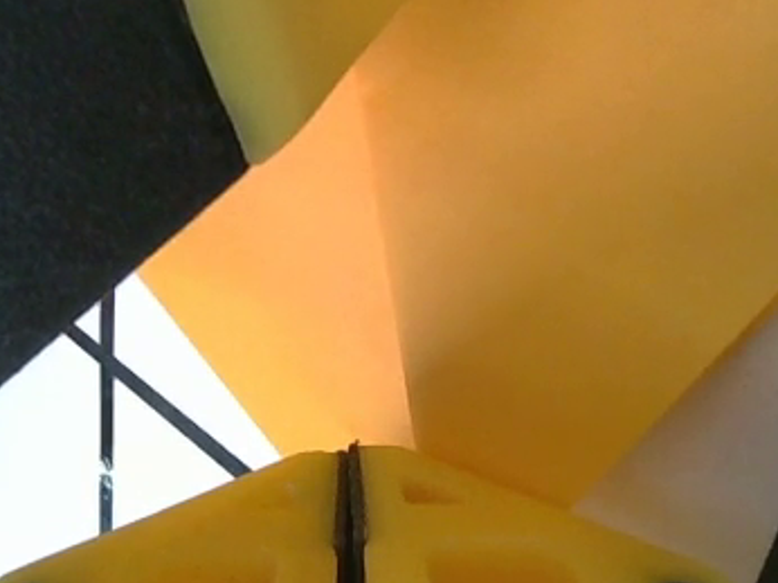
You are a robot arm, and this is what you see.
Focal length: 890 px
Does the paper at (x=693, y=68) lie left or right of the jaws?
Right.
